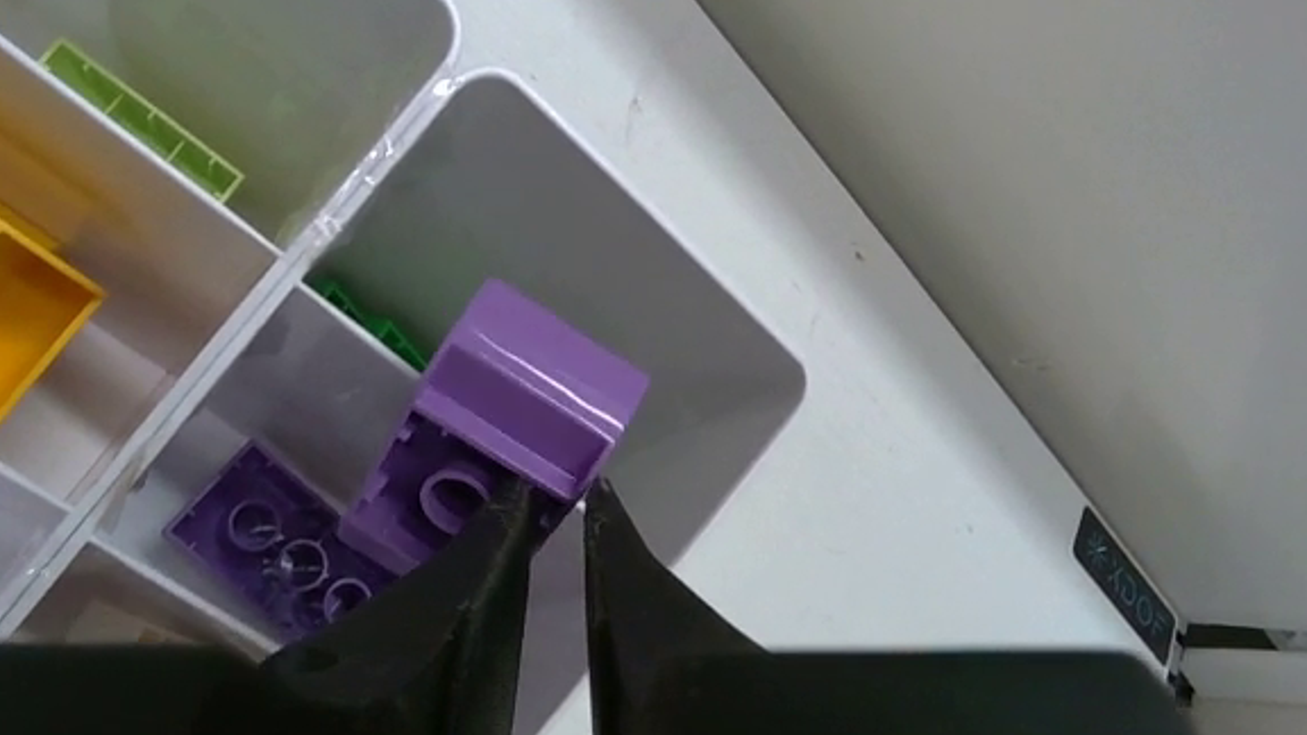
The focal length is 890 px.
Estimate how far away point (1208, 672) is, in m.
0.554
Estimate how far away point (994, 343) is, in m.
0.452
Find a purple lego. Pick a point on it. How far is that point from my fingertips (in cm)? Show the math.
Where the fingertips would meet: pixel (555, 500), depth ≈ 14.9 cm
Purple lego: pixel (525, 398), depth ≈ 13.9 cm
Ahead = object depth - fingertip depth = 13.9 - 14.9 = -1.0 cm
Right of the fingertips ≈ -0.4 cm
Down from the fingertips ≈ -1.7 cm
Distance = √(ahead² + right² + down²) = √((-1.0)² + (-0.4)² + (-1.7)²) = 2.0 cm
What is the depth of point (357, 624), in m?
0.086
